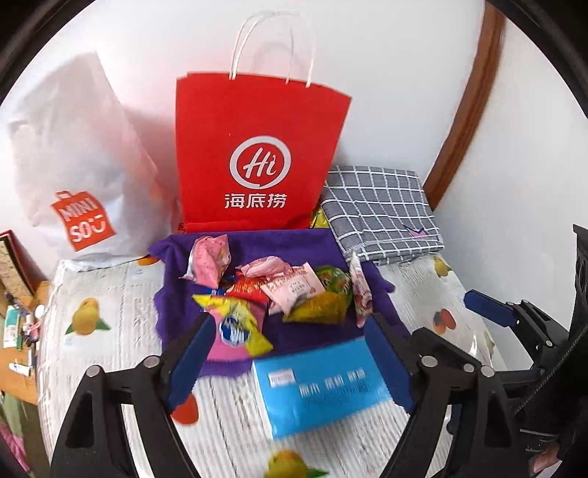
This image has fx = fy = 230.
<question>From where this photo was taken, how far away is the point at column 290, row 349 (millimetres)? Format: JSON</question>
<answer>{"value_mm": 279}</answer>
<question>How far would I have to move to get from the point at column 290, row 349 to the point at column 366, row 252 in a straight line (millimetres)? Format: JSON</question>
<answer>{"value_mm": 205}</answer>
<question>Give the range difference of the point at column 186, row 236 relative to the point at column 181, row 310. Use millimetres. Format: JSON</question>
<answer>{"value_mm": 57}</answer>
